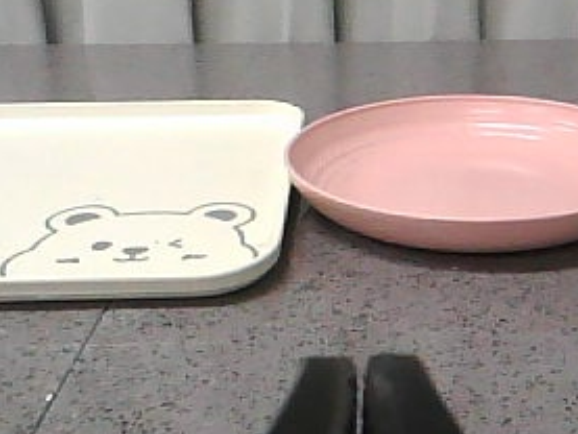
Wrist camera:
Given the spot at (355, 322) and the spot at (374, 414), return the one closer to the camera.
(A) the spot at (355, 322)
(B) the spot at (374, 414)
B

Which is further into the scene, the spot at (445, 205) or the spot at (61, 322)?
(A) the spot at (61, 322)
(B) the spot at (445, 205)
B

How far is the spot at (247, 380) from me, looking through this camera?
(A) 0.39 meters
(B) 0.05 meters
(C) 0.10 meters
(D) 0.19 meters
A

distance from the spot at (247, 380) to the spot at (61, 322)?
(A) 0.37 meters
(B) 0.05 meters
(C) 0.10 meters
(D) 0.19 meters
C

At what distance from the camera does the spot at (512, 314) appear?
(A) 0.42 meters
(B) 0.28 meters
A

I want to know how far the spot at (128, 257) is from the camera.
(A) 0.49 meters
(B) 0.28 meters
A

